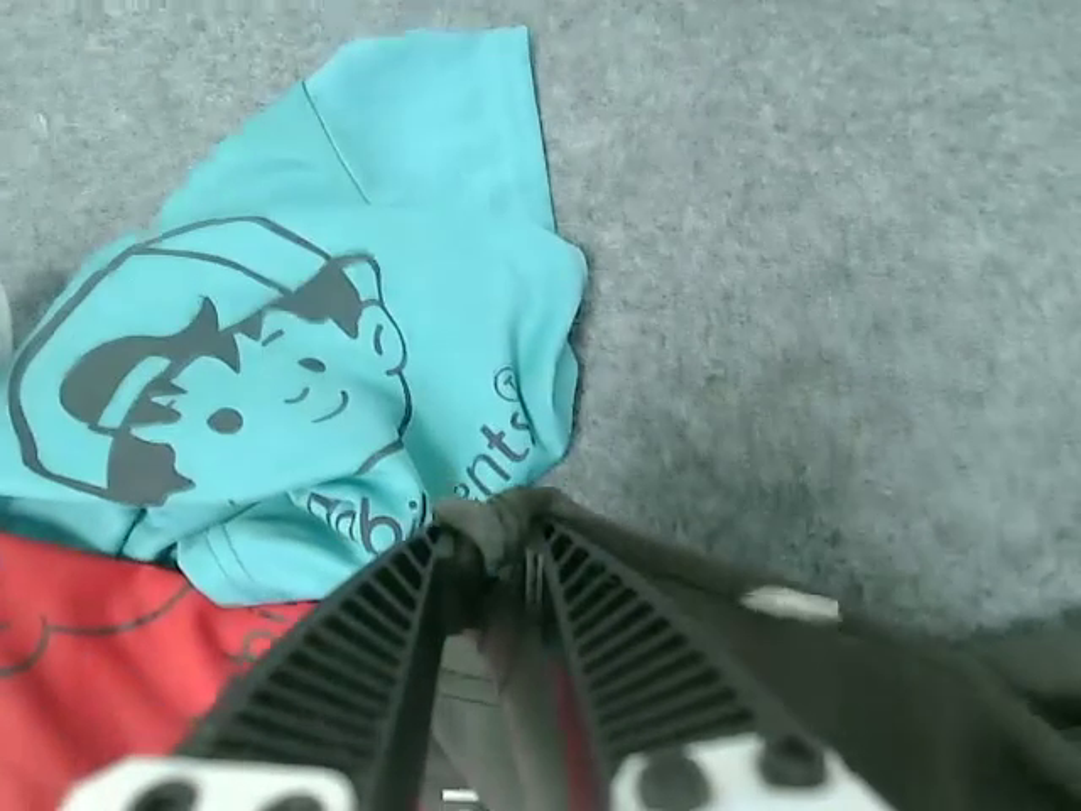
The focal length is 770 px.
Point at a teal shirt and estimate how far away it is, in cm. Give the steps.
Position in the image: (289, 338)
Edges: (84, 541), (547, 180)
Apparent span = √((547 − 84)² + (541 − 180)²) = 587 px
Real span ≈ 19.9 cm
Distance from the camera = focal length × real span ÷ apparent span = 770 × 19.9 ÷ 587 = 26.1 cm
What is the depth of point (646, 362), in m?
0.277
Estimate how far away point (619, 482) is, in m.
0.270
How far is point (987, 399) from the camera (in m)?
0.273
